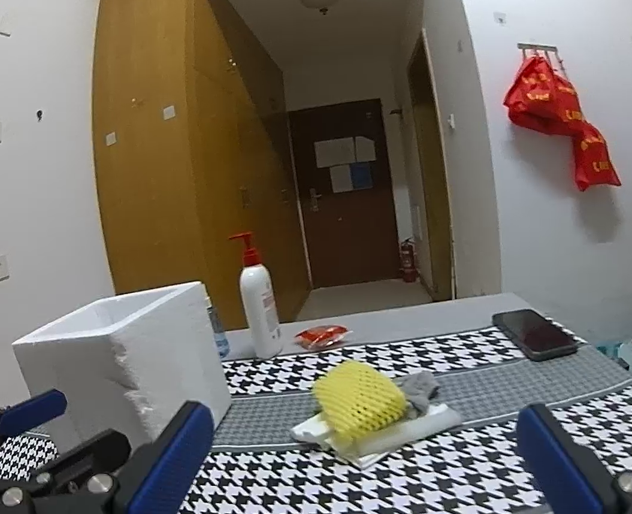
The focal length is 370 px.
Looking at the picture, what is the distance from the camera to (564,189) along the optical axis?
127.9cm

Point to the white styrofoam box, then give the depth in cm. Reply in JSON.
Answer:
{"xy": [124, 359], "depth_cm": 26.4}

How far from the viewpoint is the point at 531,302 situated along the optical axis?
1.372 metres

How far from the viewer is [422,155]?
282.2 cm

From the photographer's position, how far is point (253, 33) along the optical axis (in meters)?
2.804

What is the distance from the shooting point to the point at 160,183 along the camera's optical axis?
1.614m

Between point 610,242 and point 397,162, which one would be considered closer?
point 610,242

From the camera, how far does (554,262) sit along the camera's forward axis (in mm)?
1331

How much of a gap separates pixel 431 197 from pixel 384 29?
1.734 meters

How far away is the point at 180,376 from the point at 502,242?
4.489ft

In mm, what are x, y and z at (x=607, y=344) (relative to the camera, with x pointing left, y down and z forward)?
(-1391, 389, 1319)

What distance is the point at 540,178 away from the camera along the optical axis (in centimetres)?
129.1

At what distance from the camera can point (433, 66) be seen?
1.973 metres

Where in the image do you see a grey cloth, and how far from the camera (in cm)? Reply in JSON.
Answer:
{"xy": [420, 389], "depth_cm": 37.0}

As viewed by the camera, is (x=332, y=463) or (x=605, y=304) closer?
(x=332, y=463)

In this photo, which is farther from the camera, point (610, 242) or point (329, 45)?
point (329, 45)

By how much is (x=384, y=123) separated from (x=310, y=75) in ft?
3.402

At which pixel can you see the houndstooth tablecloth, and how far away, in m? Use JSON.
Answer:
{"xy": [363, 497], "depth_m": 0.245}

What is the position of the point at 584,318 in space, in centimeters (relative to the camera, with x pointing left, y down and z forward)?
(-122.4, 25.4, 134.1)

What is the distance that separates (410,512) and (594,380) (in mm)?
272
